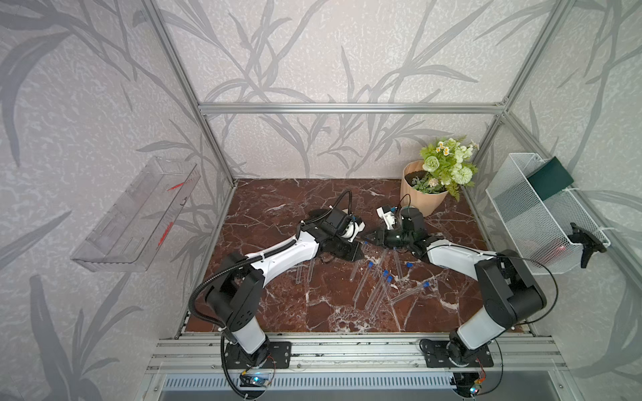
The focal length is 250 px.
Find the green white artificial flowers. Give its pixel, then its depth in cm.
(443, 173), 88.2 cm
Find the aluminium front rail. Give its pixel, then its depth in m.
(377, 354), 0.766 m
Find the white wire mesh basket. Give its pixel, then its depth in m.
(511, 191), 1.045 m
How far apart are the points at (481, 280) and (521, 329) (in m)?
0.524
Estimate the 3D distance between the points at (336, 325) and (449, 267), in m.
0.422
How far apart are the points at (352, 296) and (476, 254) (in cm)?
46.0
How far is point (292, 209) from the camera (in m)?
1.120
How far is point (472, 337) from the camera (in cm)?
60.9
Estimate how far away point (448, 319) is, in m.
0.820
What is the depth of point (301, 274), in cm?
91.4
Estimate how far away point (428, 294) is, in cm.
87.1
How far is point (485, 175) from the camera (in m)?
1.142
